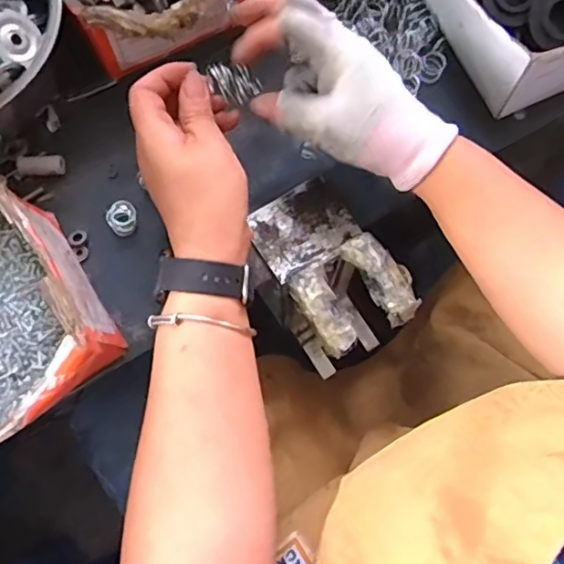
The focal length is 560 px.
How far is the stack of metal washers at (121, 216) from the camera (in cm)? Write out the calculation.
Endpoints: (122, 199), (122, 237)
Real size ≈ 2.8 cm
Size in pixels = 237 − 199 = 38 px
Depth = focal length × real size / size in pixels = 560 × 2.8 / 38 = 41.3 cm
